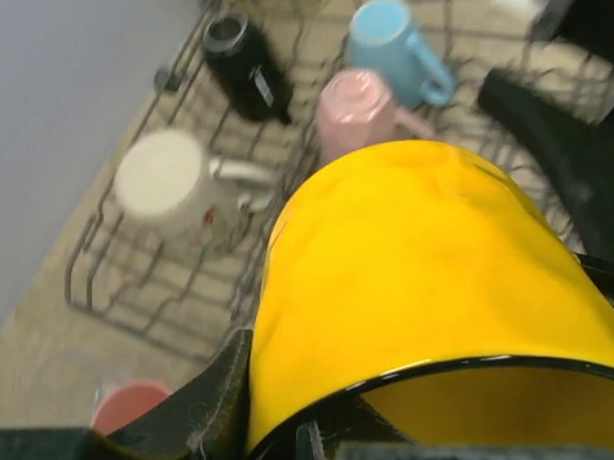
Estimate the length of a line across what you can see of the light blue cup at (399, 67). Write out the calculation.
Actual size ≈ 11.7 cm
Endpoints: (361, 8), (421, 101)
Size in the image = √((421 − 361)² + (101 − 8)²) = 111 px
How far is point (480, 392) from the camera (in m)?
0.14
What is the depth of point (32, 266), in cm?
64.0
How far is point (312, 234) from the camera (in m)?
0.12
